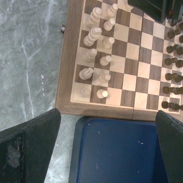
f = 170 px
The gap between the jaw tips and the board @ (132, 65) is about 8in.
